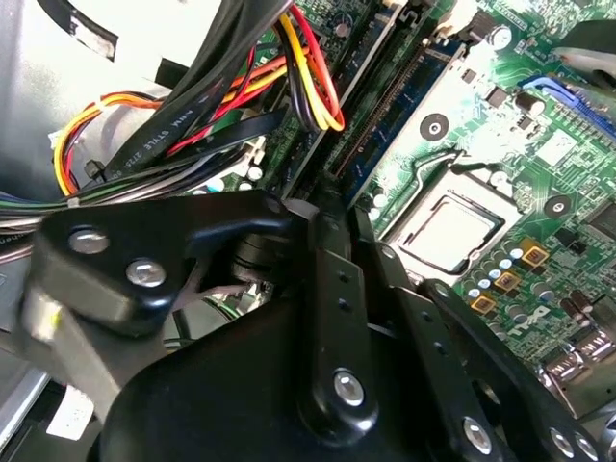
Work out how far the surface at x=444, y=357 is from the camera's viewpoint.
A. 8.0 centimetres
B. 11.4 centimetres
A.
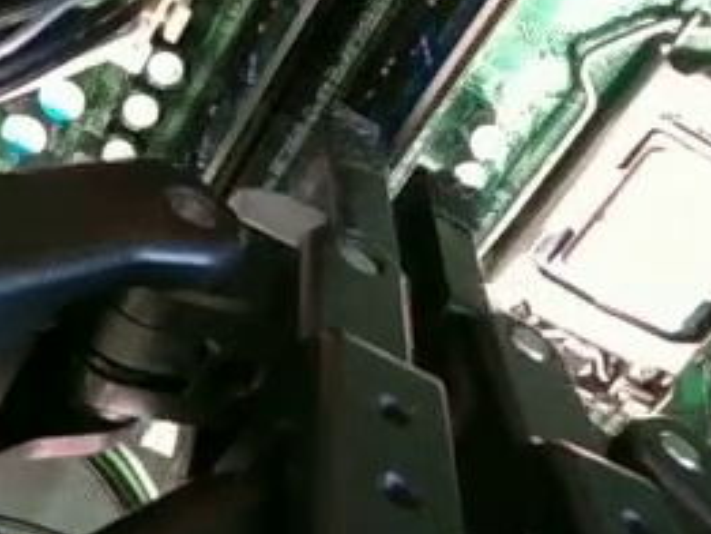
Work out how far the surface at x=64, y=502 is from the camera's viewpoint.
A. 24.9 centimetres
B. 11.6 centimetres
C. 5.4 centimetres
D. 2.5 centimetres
A.
